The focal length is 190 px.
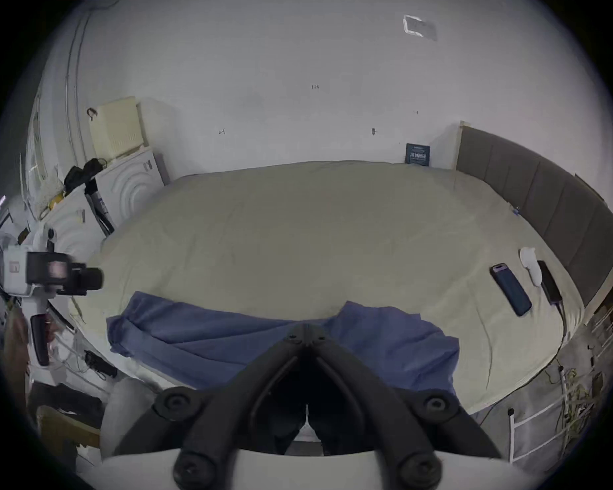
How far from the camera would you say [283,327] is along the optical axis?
0.887ft

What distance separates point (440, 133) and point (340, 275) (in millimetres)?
1232

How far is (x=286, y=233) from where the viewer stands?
48.7 cm

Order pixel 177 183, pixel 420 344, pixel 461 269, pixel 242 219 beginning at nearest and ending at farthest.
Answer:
pixel 420 344 < pixel 461 269 < pixel 242 219 < pixel 177 183

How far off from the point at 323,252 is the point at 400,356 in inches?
10.75

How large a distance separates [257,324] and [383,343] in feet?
0.635

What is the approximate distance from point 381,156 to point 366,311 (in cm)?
111.2

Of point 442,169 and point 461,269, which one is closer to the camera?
point 461,269

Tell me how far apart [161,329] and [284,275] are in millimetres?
269

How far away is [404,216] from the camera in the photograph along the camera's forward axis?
50.8 centimetres

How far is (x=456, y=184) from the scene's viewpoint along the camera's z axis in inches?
26.56

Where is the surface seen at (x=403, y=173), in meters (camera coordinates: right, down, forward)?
(0.487, -0.361, 0.820)

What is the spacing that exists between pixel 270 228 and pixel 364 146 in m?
0.897

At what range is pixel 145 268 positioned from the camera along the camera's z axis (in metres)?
0.422

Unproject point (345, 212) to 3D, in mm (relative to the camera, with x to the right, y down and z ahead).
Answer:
(115, -96, 543)

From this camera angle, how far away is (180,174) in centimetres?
124.8

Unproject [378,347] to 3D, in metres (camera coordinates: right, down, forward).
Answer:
(0.091, 0.130, 0.206)

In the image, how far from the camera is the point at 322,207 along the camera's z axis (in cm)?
57.6

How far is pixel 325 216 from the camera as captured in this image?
1.754 ft

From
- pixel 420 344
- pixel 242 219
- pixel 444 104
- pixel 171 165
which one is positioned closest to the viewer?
pixel 420 344

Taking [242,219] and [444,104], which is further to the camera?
[444,104]

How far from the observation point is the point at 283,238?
47.0 cm

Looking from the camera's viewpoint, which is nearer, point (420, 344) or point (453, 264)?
point (420, 344)
